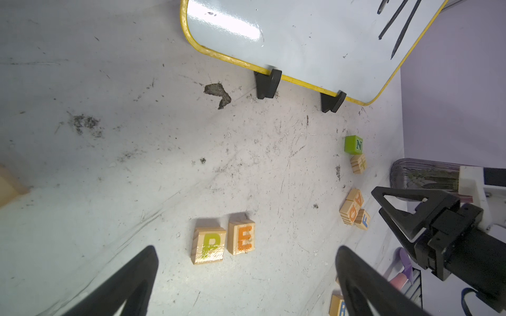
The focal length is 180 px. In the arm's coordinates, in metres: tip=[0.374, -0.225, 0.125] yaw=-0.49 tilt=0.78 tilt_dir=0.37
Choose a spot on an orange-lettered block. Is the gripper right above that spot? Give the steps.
Orange-lettered block: at (348, 211)
Going straight down, the gripper lands at: (193, 216)
Gap right in the image ≈ 0.276 m
Gap up in the image ≈ -0.024 m (measured parallel to the ground, though from here the point appears above the landing spot)
Image right, in the arm's axes = (cos(yaw), sin(yaw)) = (cos(-0.49), sin(-0.49)) = (0.882, -0.471)
Image up, in the arm's axes = (-sin(yaw), cos(yaw)) = (0.471, 0.882)
Move = gap right × image right + gap up × image up = 0.276 × (0.882, -0.471) + (-0.024) × (0.471, 0.882) = (0.232, -0.151) m
Goal = tip + move = (0.374, -0.225) + (0.232, -0.151) = (0.606, -0.376) m
Distance to move = √(0.232² + (-0.151)²) = 0.277 m
Lined up (within 0.02 m)? 0.277 ≥ 0.02, so no
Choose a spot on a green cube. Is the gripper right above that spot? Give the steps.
Green cube: at (354, 142)
Going straight down, the gripper lands at: (193, 216)
Gap right in the image ≈ 0.291 m
Gap up in the image ≈ 0.095 m
Image right, in the arm's axes = (cos(yaw), sin(yaw)) = (cos(-0.49), sin(-0.49)) = (0.882, -0.471)
Image up, in the arm's axes = (-sin(yaw), cos(yaw)) = (0.471, 0.882)
Move = gap right × image right + gap up × image up = 0.291 × (0.882, -0.471) + 0.095 × (0.471, 0.882) = (0.301, -0.053) m
Goal = tip + move = (0.374, -0.225) + (0.301, -0.053) = (0.675, -0.278) m
Distance to move = √(0.301² + (-0.053)²) = 0.306 m
Lined up (within 0.02 m)? 0.306 ≥ 0.02, so no
